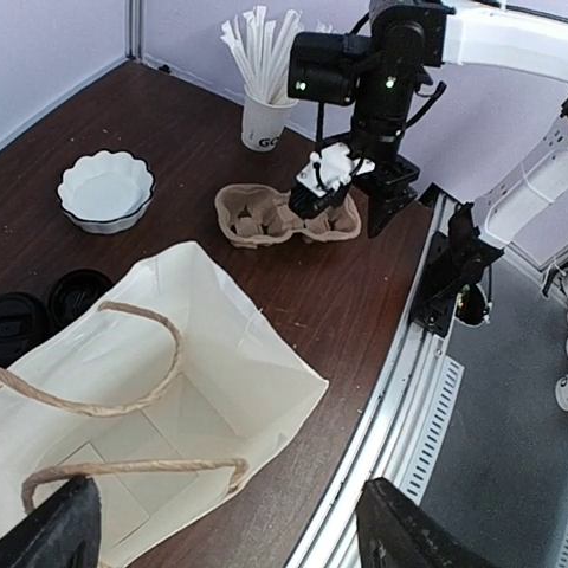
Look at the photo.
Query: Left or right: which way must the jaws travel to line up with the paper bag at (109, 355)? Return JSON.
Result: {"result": "left"}
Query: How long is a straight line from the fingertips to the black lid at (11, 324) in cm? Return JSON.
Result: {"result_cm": 32.2}
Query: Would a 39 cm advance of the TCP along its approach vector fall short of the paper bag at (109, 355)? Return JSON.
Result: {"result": false}
